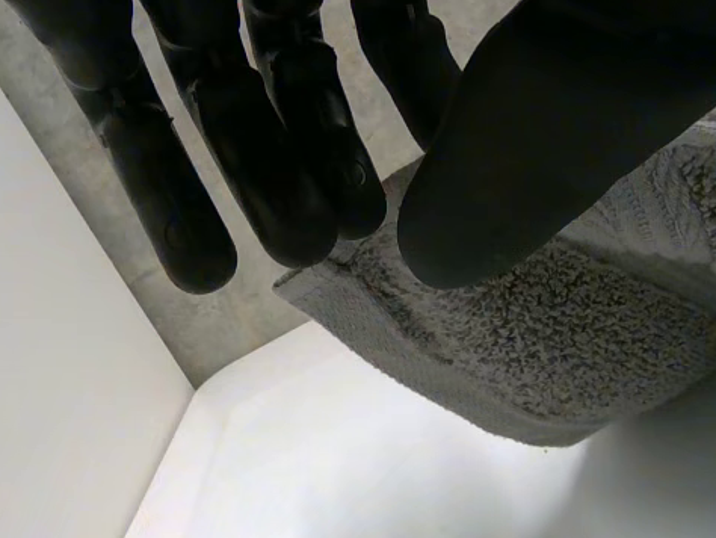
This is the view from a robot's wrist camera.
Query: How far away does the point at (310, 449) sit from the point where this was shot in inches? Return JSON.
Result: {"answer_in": 16.6}
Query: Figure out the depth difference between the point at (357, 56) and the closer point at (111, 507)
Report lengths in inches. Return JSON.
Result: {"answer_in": 8.1}
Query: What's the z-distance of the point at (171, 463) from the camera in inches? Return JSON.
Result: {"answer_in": 19.8}
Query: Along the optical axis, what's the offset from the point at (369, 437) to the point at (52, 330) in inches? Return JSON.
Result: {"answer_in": 3.2}
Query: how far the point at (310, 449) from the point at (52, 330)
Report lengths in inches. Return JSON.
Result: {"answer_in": 9.2}
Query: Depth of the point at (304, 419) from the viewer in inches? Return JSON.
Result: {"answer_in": 18.5}
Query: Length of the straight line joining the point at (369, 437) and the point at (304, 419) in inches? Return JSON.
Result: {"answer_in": 3.5}
